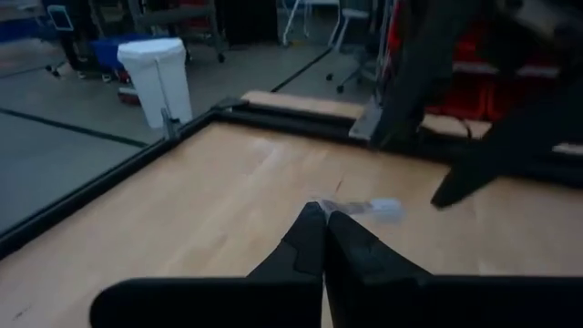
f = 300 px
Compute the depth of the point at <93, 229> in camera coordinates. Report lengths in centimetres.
36
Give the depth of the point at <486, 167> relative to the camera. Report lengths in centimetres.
11
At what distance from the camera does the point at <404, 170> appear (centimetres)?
44
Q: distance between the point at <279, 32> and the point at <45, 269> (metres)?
4.87
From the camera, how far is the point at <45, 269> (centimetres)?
31
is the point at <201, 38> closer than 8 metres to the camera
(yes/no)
yes
